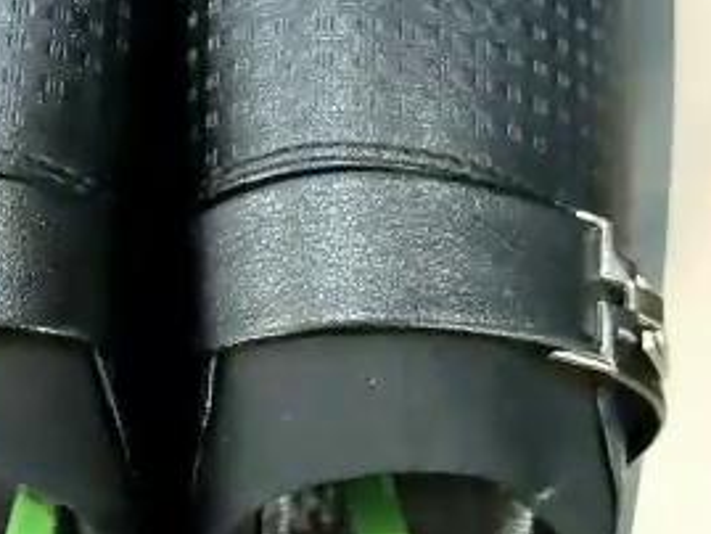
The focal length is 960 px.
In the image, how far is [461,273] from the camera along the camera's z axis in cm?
12.0

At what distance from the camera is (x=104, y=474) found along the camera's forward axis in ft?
0.382

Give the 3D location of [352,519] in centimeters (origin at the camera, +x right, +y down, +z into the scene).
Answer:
(0.0, 3.3, 12.5)

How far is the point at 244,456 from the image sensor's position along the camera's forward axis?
11.6 centimetres

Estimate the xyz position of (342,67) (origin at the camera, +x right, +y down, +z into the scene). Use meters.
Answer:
(-0.001, -0.026, 0.125)

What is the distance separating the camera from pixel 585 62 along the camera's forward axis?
0.136m

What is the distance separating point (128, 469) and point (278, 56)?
0.059m

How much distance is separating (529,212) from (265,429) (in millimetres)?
44

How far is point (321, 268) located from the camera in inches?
4.67

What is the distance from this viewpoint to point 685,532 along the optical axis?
31.5 cm

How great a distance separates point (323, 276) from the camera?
0.118 m

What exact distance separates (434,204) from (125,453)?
0.168ft

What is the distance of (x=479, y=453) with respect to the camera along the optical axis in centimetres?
11.4

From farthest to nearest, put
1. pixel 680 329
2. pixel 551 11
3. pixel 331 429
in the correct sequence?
pixel 680 329 > pixel 551 11 > pixel 331 429

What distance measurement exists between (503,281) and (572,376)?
0.65 inches

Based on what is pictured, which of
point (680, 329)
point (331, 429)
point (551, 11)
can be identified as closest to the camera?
point (331, 429)

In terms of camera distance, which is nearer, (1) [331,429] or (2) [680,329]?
(1) [331,429]

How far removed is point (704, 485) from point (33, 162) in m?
0.270

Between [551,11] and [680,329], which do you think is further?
[680,329]

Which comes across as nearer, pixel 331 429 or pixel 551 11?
pixel 331 429

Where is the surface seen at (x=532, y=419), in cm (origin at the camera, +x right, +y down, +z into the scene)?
(2.3, 1.9, 11.9)

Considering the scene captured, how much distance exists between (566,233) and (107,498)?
2.73 inches

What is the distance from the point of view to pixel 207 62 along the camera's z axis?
134 millimetres
